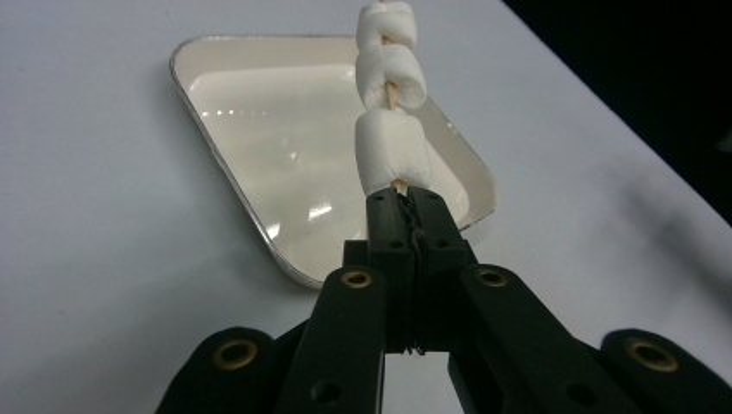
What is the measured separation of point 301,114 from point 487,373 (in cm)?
18.2

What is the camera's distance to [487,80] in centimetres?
35.0

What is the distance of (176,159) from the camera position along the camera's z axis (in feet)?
0.554

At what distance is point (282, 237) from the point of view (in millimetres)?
168

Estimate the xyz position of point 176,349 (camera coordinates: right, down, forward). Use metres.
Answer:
(-0.065, 0.049, 0.129)

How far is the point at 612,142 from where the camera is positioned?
0.398 meters

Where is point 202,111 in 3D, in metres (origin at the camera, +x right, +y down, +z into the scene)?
(-0.082, -0.048, 0.187)

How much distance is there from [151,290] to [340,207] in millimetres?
91

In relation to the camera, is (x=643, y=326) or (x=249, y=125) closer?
(x=249, y=125)

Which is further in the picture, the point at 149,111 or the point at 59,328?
the point at 149,111

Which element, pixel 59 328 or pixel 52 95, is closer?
pixel 59 328

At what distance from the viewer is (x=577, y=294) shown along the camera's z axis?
236 mm

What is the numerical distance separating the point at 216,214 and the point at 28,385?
8.0 centimetres

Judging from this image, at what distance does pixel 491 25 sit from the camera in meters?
0.434

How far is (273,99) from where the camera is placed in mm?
213

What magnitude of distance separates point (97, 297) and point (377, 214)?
0.340ft

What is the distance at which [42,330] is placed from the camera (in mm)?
116
